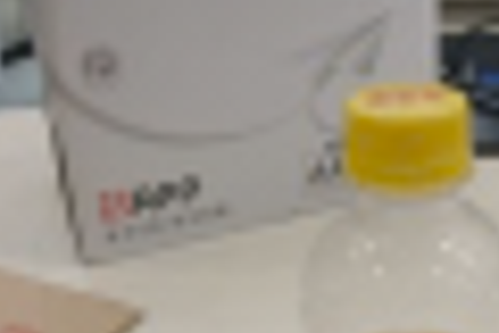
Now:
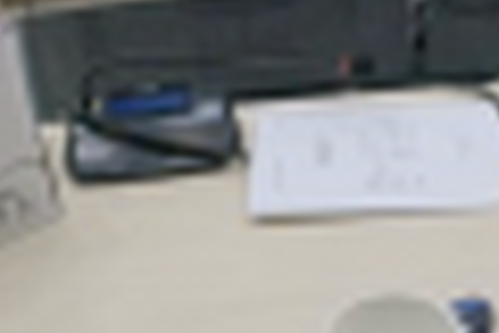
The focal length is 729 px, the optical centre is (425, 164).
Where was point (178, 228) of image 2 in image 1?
out of view
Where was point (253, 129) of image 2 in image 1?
out of view
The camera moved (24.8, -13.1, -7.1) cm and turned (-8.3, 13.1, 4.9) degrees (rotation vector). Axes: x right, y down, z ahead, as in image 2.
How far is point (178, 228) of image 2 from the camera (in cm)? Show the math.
Same point in image 1: out of view, so can't triangulate
Estimated depth ~ 70.1 cm
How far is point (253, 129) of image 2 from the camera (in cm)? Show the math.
Same point in image 1: out of view, so can't triangulate
Estimated depth ~ 86.2 cm
